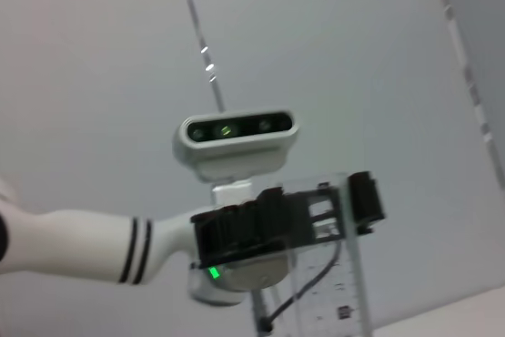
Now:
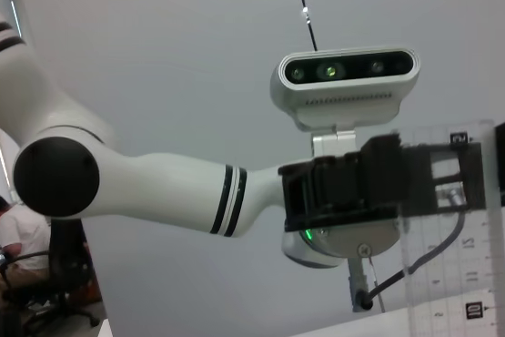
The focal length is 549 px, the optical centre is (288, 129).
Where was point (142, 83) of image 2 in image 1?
[45, 137]
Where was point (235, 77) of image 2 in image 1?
[141, 130]
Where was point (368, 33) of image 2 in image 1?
[269, 88]
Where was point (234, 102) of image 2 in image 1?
[140, 154]
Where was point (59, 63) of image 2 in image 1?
out of view
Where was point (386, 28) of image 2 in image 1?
[284, 84]
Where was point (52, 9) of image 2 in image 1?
out of view
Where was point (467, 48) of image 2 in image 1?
[356, 102]
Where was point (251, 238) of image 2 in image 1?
[158, 289]
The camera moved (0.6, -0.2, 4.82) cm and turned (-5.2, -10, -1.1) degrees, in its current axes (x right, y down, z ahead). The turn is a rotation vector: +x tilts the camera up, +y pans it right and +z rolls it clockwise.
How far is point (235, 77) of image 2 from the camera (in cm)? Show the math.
In image 1: (141, 130)
Lens distortion: small
Corrected for the turn = (141, 130) rotated by (5.2, 10, 1.1) degrees = (240, 79)
Parallax in x = 240 - 235 = 5 px, too small to triangulate
Depth by eye ≈ 79.7 cm
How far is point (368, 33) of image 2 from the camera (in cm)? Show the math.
In image 1: (269, 88)
Lens distortion: small
Corrected for the turn = (269, 88) rotated by (5.2, 10, 1.1) degrees = (367, 37)
Parallax in y = 37 - 33 = 4 px, too small to triangulate
Depth by eye ≈ 79.4 cm
